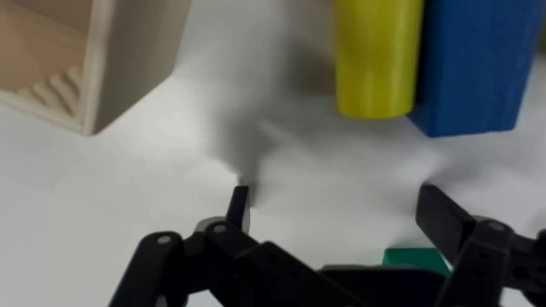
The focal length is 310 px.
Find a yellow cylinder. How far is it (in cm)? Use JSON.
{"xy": [378, 24], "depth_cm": 9.4}
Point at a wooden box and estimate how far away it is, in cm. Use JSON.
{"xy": [90, 49], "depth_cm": 6.9}
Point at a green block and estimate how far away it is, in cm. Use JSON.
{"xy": [423, 258], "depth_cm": 16.8}
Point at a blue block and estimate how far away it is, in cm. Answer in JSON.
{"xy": [480, 33], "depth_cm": 9.2}
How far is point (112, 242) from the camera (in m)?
0.181
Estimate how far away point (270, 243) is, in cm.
9.8
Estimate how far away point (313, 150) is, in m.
0.148
